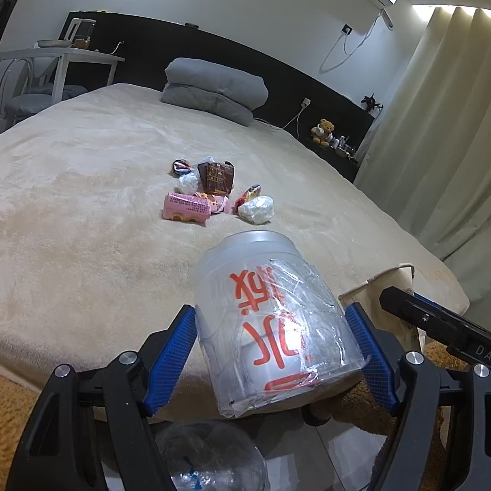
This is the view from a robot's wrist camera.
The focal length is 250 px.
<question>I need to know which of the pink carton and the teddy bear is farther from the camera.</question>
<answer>the teddy bear</answer>
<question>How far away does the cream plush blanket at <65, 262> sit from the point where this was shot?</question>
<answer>Roughly 18.7 centimeters from the viewpoint.</answer>
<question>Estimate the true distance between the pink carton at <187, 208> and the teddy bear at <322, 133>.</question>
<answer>My estimate is 207.9 centimeters.</answer>
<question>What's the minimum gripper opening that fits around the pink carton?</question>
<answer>3.5 centimeters</answer>
